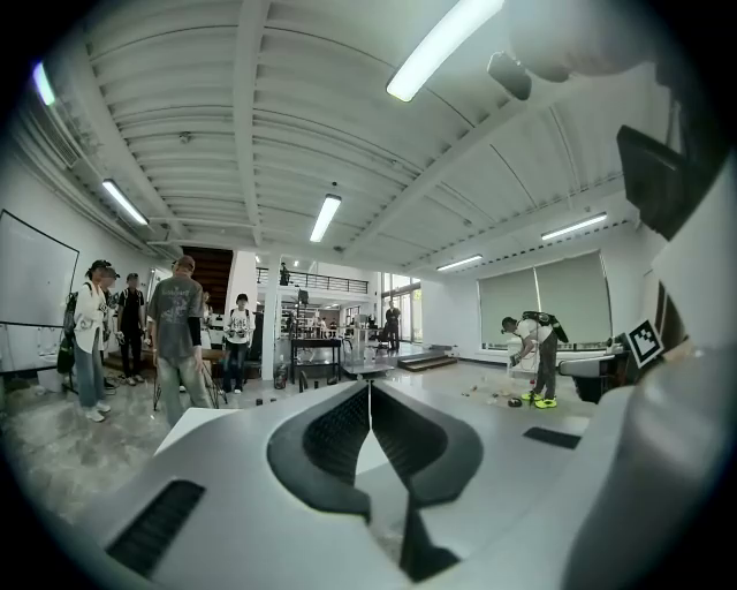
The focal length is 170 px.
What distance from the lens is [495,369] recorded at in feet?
11.94

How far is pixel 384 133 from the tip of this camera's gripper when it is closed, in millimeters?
1942

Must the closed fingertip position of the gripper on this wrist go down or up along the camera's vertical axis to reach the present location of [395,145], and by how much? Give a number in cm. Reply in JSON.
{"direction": "up", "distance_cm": 153.1}

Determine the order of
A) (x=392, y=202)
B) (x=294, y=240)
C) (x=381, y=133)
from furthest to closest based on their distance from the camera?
(x=294, y=240), (x=392, y=202), (x=381, y=133)

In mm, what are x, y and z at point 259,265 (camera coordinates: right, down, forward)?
(-3635, -971, 5376)

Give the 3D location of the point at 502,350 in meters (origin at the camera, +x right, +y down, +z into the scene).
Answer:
(3.879, 1.619, 4.040)

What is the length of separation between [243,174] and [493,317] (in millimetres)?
6352

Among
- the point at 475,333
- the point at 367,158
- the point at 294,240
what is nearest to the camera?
the point at 367,158

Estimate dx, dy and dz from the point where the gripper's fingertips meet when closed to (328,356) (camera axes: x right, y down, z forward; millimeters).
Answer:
(-887, 1443, 3834)

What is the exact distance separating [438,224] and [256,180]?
286.1 cm

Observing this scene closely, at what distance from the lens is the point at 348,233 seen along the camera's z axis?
3245mm

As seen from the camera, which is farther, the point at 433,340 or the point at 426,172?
the point at 433,340

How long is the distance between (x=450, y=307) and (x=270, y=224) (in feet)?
18.66

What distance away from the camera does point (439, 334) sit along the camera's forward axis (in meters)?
5.83

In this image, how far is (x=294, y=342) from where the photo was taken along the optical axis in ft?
10.21

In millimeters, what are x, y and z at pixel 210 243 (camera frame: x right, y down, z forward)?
(-3220, -1041, 2805)

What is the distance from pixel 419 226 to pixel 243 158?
9.031 feet

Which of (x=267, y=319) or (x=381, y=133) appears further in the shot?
(x=267, y=319)

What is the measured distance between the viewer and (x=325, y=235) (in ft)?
10.99

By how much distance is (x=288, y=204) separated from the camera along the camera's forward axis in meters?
2.34

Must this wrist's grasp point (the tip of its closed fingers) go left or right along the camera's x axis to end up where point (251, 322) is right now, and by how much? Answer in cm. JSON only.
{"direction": "left", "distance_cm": 190.4}

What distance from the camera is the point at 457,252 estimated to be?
3470mm

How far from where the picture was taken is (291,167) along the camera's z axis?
1.66m

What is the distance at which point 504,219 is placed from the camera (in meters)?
2.36

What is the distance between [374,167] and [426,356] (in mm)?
4908

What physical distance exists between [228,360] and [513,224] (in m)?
5.17

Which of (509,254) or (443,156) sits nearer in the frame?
(443,156)
